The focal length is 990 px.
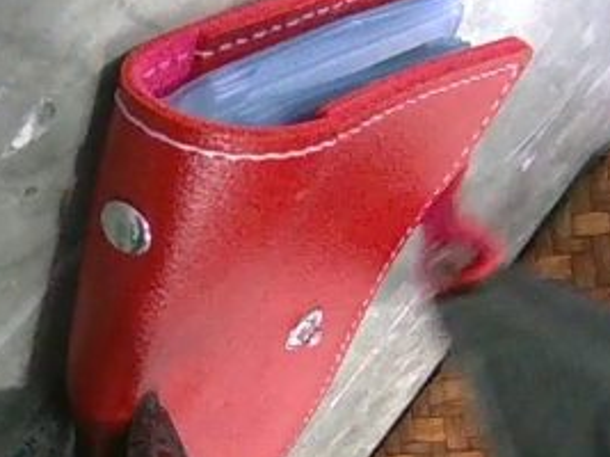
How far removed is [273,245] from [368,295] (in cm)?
5.1

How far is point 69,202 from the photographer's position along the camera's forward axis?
115mm

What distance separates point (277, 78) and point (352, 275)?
2.07 inches

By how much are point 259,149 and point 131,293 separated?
24 millimetres

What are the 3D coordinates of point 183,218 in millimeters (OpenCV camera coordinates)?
(-14, -1, 112)

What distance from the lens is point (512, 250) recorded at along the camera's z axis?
0.35 meters

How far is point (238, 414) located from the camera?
0.17 meters

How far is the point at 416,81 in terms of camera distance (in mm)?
136

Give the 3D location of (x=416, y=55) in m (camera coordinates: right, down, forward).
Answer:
(0.015, -0.024, 0.143)

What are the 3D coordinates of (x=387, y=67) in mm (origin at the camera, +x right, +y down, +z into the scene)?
(10, -21, 137)

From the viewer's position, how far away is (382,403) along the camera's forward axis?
338 millimetres

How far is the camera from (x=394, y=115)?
0.13 metres

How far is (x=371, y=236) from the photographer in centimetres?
15.9

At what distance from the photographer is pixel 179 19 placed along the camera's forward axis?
0.366 ft

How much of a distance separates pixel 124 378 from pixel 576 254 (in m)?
0.25

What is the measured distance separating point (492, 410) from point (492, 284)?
0.03 meters

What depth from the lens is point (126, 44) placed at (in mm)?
106
